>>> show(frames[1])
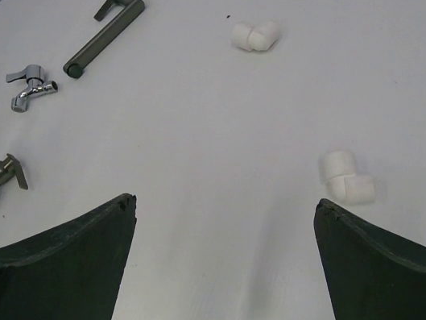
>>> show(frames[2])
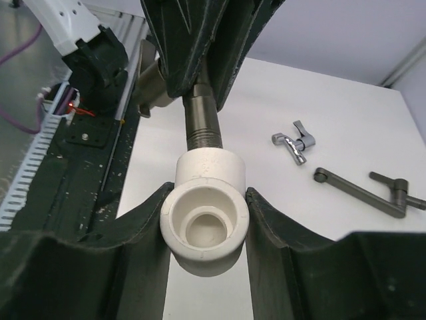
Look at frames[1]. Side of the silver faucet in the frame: left.
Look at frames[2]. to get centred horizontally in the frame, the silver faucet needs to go left.
